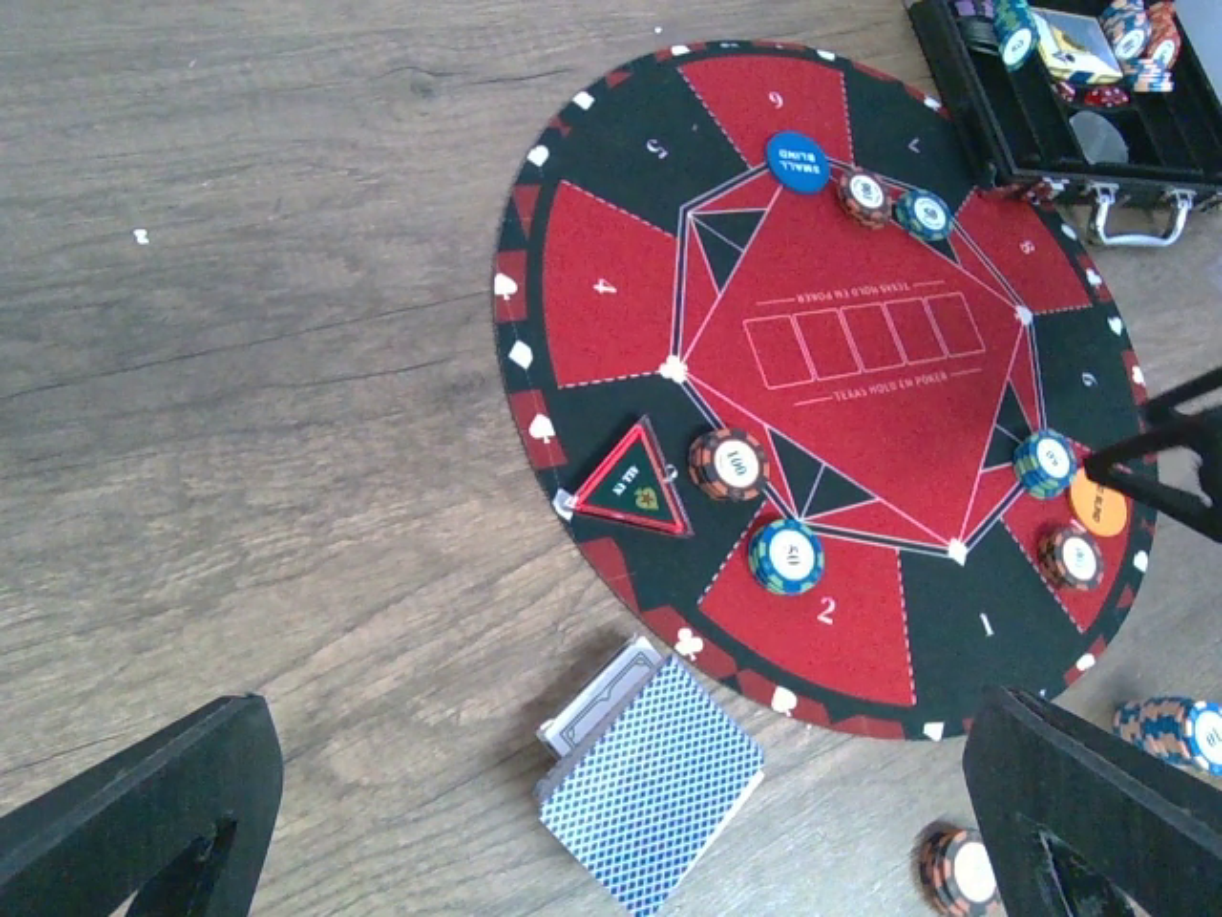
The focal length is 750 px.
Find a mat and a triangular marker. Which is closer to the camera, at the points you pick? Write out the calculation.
Mat: at (860, 430), depth ≈ 45.8 cm
Triangular marker: at (638, 482), depth ≈ 39.4 cm
Depths: 39.4 < 45.8
Closer: triangular marker
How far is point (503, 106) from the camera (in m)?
0.45
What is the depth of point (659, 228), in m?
0.46
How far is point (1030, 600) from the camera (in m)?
0.46
